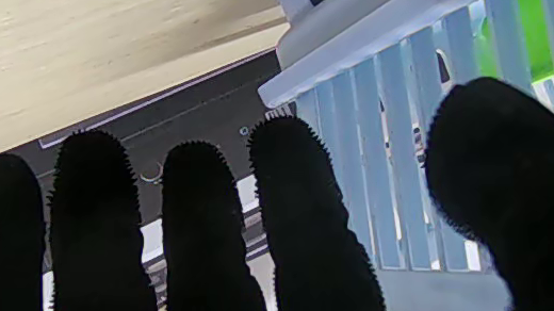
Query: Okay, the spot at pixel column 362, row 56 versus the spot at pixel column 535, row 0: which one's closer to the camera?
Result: The spot at pixel column 535, row 0.
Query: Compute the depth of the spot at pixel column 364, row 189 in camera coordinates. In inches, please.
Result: Approx. 10.6 inches.
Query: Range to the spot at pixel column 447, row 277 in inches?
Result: Approx. 8.6 inches.
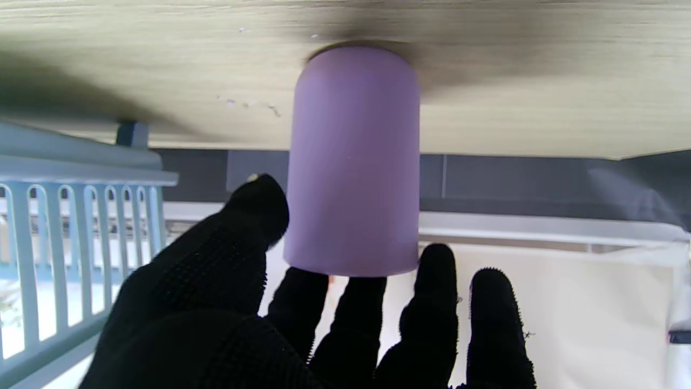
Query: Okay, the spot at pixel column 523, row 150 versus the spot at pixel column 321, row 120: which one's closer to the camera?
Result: The spot at pixel column 321, row 120.
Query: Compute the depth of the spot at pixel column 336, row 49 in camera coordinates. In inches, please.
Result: Approx. 5.2 inches.
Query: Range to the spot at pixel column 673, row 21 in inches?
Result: Approx. 4.2 inches.
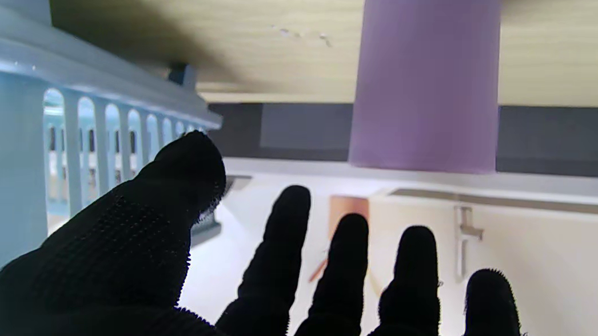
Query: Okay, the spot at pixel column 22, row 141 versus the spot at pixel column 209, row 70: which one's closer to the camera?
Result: The spot at pixel column 22, row 141.
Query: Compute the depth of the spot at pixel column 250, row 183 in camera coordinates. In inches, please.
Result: Approx. 22.7 inches.
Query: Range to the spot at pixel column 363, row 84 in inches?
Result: Approx. 5.9 inches.
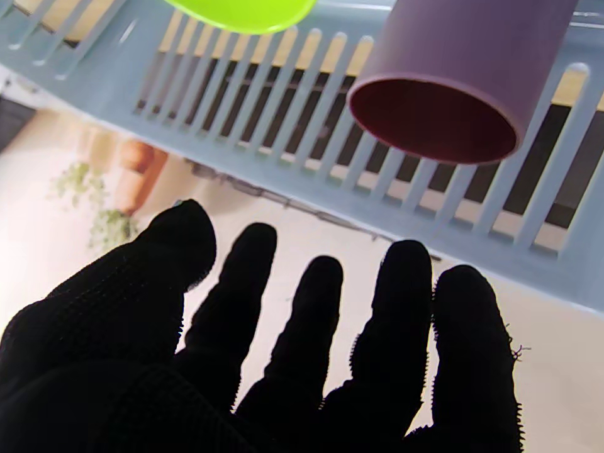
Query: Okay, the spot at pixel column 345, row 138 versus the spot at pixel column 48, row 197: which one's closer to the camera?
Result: The spot at pixel column 345, row 138.
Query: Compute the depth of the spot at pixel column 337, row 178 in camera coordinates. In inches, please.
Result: Approx. 9.5 inches.
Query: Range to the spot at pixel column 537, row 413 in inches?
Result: Approx. 12.6 inches.
